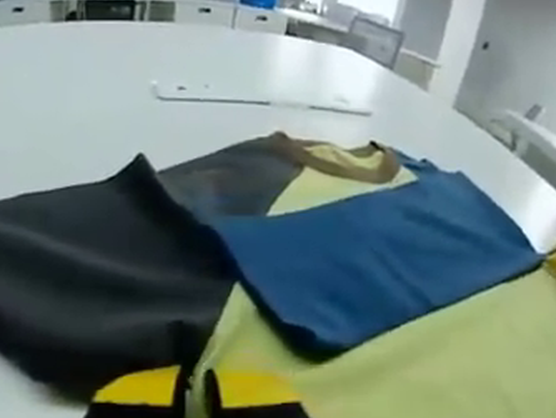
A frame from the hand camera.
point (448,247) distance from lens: 24.0 cm.
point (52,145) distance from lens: 21.7 cm.
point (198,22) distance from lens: 203.6 cm.
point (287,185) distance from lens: 24.4 cm.
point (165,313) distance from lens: 12.9 cm.
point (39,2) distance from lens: 144.8 cm.
